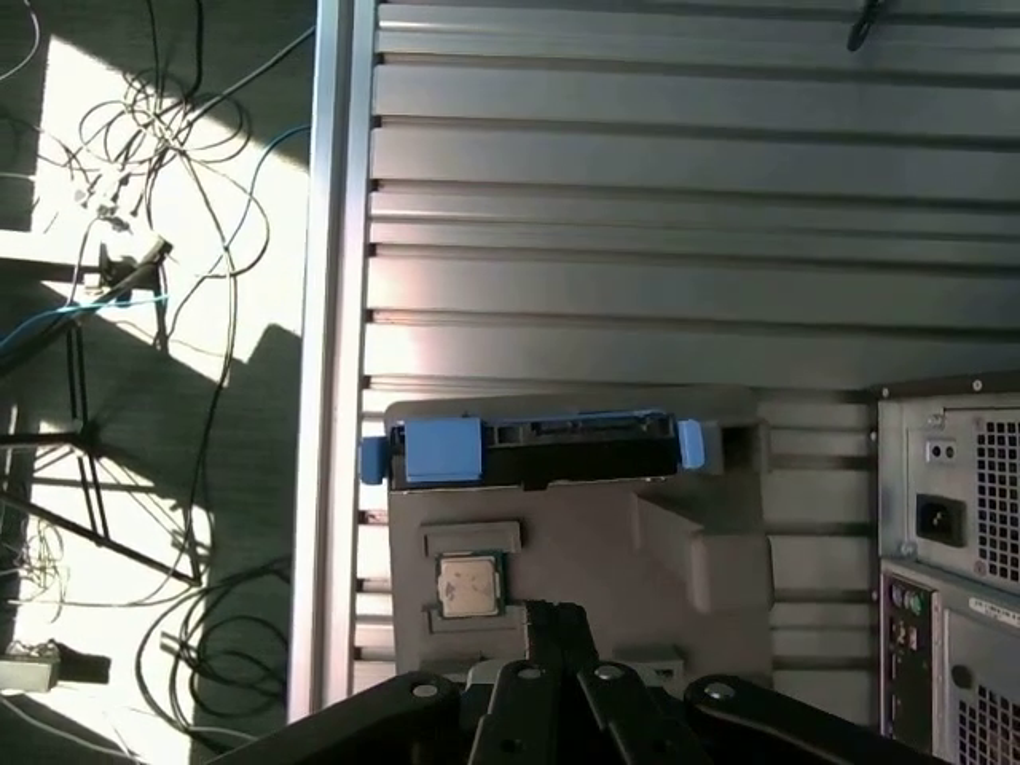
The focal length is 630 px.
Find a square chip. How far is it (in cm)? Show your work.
Position in the image: (467, 585)
Edges: (437, 587), (501, 587)
Span in pixels = 501 - 437 = 64 px
Actual span ≈ 3.5 cm
Distance from the camera = focal length · actual span / span in pixels = 630 · 3.5 / 64 = 34.5 cm
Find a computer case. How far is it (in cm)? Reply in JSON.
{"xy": [957, 526], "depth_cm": 32.2}
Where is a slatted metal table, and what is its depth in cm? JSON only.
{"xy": [639, 193], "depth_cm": 38.4}
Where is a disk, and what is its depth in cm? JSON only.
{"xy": [542, 451], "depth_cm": 21.9}
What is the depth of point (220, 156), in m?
1.217
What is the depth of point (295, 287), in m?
1.218
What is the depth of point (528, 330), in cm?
37.8
